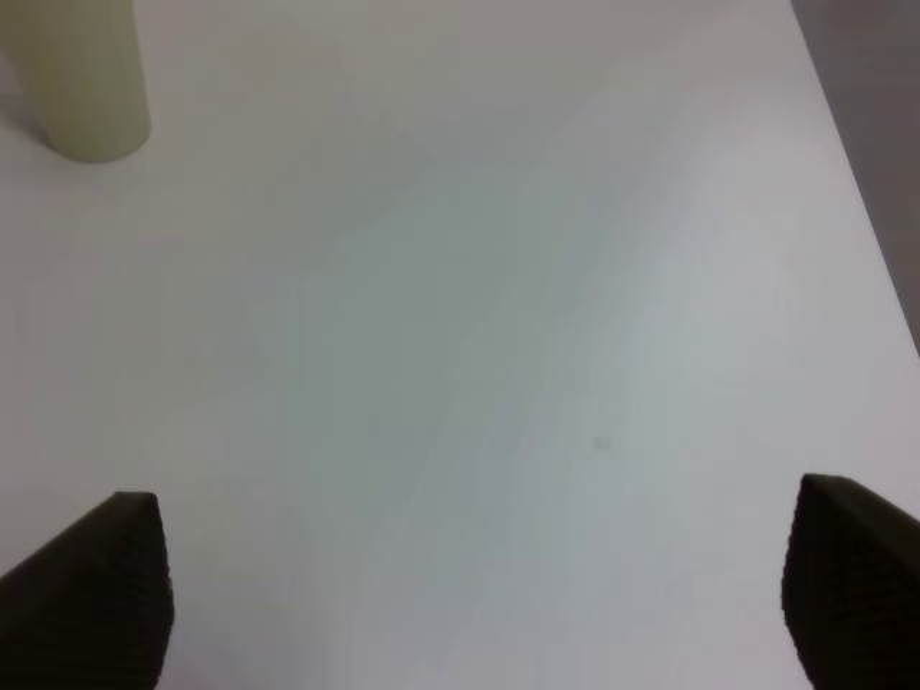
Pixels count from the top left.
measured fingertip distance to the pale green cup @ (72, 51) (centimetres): 37
